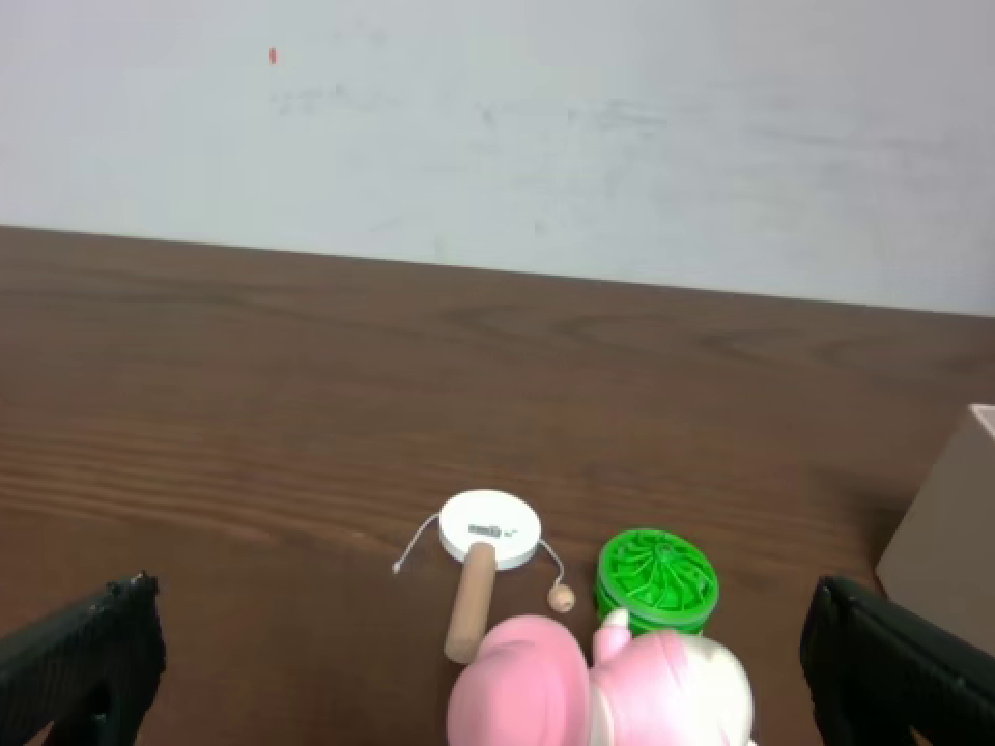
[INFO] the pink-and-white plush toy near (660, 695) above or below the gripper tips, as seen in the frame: below
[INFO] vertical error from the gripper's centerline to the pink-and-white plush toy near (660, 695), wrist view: down: 12.2 centimeters
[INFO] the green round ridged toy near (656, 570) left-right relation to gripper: right
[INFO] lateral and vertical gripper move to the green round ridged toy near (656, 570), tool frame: right: 8.0 centimeters; down: 13.3 centimeters
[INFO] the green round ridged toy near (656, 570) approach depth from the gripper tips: 15.5 centimeters
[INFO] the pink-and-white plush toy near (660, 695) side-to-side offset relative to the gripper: right: 6.3 centimeters
